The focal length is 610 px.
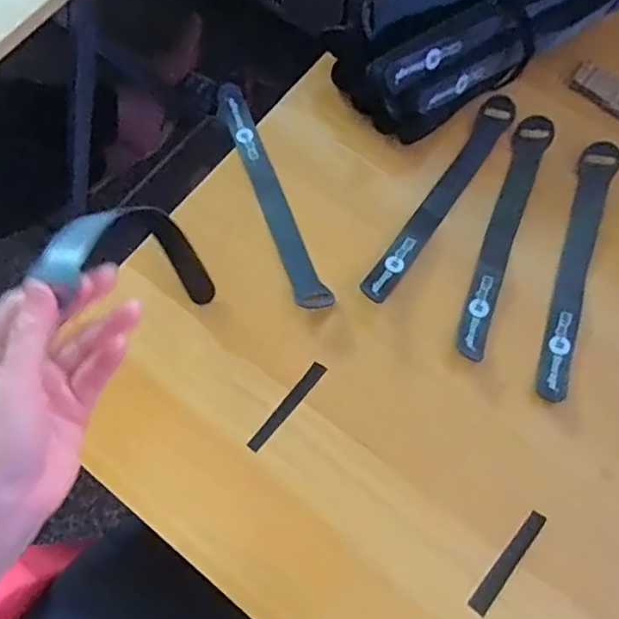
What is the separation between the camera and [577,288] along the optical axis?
0.443 metres

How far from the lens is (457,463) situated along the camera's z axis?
15.71 inches

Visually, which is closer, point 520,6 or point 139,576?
point 139,576

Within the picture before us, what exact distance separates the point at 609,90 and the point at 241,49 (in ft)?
2.283

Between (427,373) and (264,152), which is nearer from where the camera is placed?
(427,373)

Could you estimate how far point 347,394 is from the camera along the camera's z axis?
407 millimetres

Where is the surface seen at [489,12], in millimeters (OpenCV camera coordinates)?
(128, -214, 469)

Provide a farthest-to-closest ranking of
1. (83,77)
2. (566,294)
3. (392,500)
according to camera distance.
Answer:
(83,77) → (566,294) → (392,500)

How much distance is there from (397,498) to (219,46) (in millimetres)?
876

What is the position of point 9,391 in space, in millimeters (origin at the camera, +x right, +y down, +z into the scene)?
(-143, 39, 276)

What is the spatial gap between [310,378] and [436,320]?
97mm

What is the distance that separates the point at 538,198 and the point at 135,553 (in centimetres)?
39.3

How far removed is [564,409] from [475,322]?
0.262 feet

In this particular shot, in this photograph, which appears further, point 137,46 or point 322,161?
point 137,46

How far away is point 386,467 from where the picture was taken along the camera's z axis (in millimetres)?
393

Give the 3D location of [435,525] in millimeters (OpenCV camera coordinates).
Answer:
(79, 138, 385)

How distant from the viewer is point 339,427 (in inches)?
15.74

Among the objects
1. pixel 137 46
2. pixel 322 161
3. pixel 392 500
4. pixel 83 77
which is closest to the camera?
pixel 392 500

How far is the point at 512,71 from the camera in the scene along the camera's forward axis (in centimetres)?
49.6

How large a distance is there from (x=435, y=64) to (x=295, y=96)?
11.0cm

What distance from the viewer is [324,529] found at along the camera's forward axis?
381mm

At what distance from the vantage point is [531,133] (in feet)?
1.605

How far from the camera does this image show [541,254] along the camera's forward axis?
455 mm
